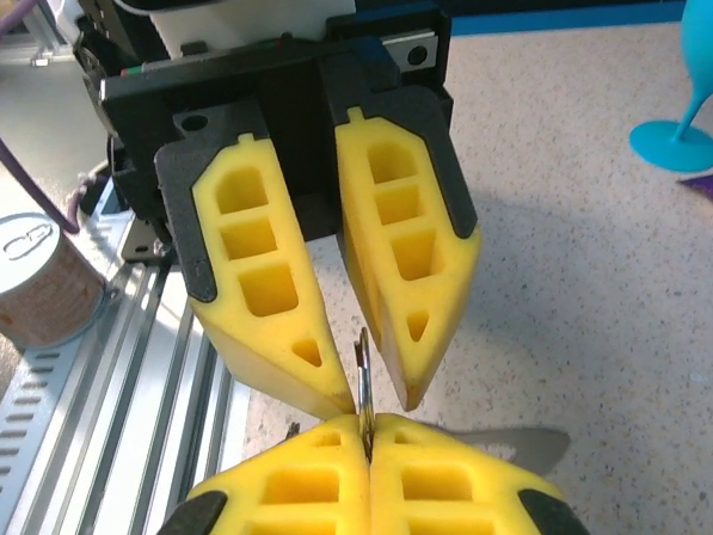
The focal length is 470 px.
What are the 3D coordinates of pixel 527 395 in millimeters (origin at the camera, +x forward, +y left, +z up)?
(286, -106, -79)

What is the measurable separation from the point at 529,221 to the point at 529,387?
5.68 inches

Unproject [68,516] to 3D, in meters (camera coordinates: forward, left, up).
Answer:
(0.263, 0.162, -0.140)

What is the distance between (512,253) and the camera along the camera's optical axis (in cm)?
35.6

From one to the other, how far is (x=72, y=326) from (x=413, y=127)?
312mm

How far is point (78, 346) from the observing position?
1.085 feet

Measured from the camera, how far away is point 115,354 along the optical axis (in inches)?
12.83

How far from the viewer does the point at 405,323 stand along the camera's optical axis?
9.6cm

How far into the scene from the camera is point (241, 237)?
102mm

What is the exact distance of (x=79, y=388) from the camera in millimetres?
311

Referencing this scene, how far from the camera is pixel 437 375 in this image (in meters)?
0.299

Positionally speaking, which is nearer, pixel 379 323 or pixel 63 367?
pixel 379 323

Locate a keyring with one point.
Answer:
(362, 370)

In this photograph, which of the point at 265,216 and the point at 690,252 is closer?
the point at 265,216

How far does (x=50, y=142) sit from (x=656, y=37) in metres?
0.695

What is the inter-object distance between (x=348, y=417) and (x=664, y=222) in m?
0.374

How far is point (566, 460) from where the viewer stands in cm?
26.1
